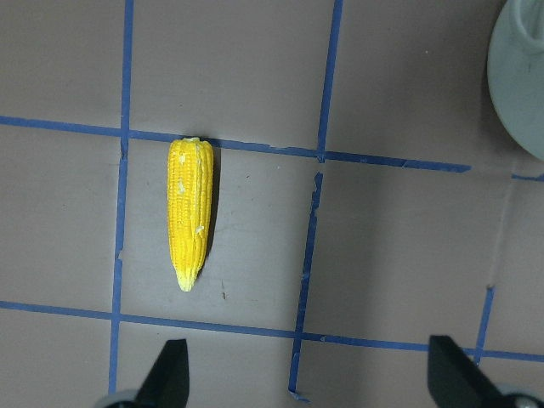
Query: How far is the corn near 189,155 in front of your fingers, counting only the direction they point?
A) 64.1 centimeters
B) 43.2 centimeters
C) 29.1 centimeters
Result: C)
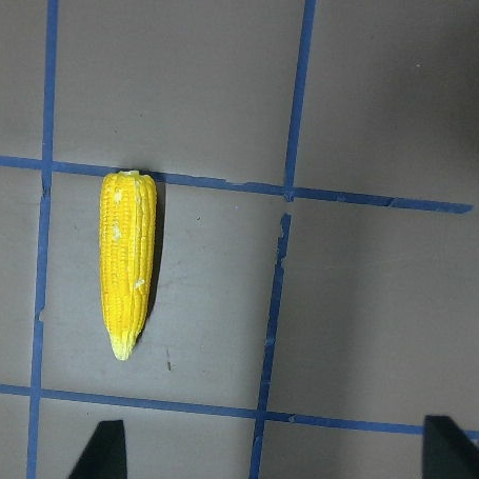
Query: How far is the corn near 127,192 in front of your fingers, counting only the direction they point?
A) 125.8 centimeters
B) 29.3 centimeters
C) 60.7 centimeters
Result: B)
